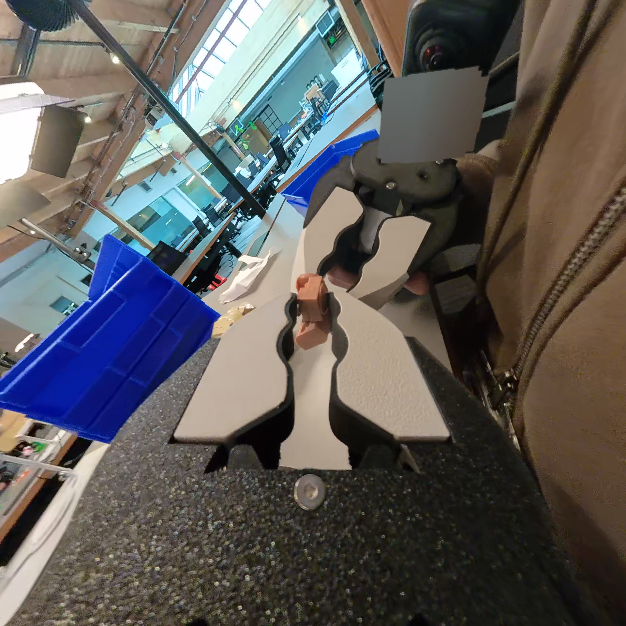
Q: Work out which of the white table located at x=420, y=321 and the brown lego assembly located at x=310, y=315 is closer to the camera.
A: the brown lego assembly
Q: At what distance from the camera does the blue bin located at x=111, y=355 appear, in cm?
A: 30.7 cm
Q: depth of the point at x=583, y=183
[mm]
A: 95 mm
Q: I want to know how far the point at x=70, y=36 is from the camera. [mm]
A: 3365 mm
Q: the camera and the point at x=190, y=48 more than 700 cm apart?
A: no
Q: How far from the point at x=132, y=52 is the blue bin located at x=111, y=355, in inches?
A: 256.4 in
